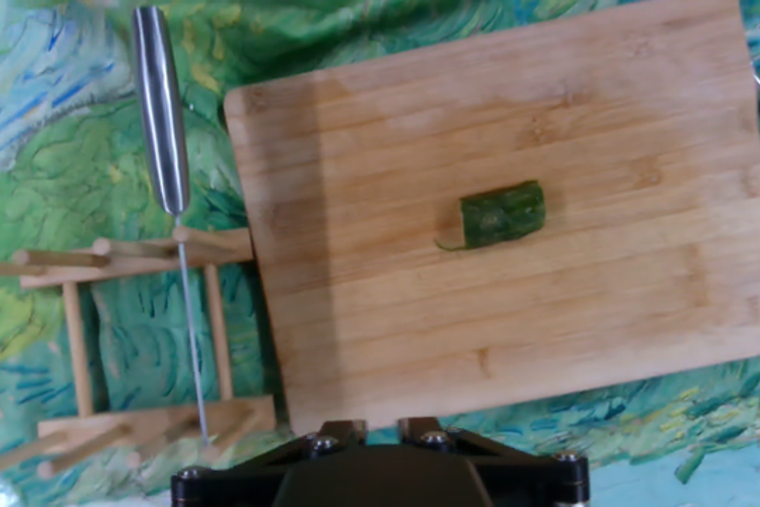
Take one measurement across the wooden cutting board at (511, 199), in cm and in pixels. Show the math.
Physical size ≈ 23.5 cm
Edges: (478, 36), (552, 393)
Size in the image = √((552 − 478)² + (393 − 36)²) = 365 px
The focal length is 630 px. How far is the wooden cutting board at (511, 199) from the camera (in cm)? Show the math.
Depth = focal length × physical size / size in the image = 630 × 23.5 / 365 = 40.6 cm
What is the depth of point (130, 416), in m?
0.421
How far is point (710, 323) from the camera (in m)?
0.404
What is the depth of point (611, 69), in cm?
40.7
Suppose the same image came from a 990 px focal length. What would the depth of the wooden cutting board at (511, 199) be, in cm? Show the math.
Depth = focal length × physical size / size in the image = 990 × 23.5 / 365 = 63.7 cm
